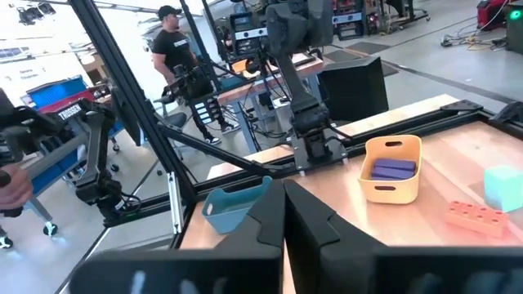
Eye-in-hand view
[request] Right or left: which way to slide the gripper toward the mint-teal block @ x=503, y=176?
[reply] right
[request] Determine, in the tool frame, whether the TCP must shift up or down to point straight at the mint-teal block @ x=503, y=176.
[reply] down
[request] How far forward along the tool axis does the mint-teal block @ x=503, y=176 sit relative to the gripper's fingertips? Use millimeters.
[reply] 220 millimeters
